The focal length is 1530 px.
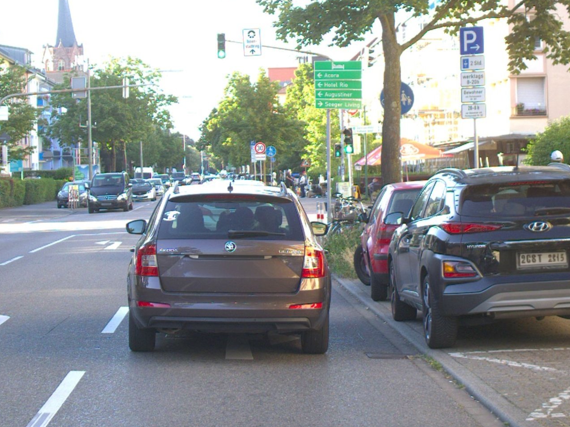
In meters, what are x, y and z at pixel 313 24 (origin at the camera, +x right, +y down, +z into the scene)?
(0.48, -3.19, 26.06)

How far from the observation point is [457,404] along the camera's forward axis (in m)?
10.5

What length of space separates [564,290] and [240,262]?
9.33 ft

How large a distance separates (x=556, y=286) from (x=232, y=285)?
2.86 metres

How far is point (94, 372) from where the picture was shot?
11809mm

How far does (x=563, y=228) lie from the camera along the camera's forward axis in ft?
42.9

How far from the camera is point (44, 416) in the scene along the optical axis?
9588 millimetres

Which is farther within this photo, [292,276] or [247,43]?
[247,43]

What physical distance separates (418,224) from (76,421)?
6.69m

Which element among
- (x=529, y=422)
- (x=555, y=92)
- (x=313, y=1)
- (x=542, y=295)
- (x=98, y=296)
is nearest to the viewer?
(x=529, y=422)

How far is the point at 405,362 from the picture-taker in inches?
508

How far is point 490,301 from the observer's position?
13.0 metres

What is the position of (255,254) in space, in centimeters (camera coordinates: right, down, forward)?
(-24, 32, 1205)

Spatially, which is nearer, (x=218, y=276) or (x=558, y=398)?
(x=558, y=398)

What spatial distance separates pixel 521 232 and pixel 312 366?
83.2 inches

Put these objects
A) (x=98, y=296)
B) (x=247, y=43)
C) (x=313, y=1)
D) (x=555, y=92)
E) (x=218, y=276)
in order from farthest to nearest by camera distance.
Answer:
1. (x=555, y=92)
2. (x=247, y=43)
3. (x=313, y=1)
4. (x=98, y=296)
5. (x=218, y=276)

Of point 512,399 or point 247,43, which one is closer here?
point 512,399

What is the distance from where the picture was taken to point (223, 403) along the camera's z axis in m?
10.4

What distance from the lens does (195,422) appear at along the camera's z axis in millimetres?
9542

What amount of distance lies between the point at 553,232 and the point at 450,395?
2470mm

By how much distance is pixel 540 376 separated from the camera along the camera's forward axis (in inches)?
461

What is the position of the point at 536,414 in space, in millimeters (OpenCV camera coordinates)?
(1599, 1276, 9853)

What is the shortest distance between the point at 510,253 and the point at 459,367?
1158mm
